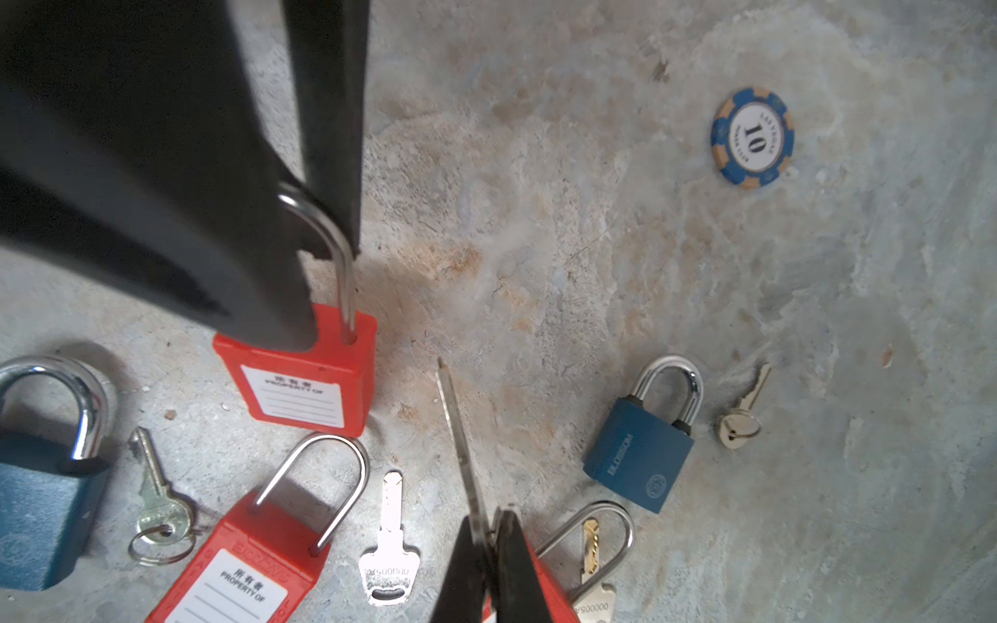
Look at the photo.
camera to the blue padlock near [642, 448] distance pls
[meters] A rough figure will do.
0.15

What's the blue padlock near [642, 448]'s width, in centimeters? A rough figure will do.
4

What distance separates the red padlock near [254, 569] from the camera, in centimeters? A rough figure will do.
12

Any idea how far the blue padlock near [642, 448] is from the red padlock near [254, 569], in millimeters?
151

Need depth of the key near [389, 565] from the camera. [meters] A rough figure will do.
0.15

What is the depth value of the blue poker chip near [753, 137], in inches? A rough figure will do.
6

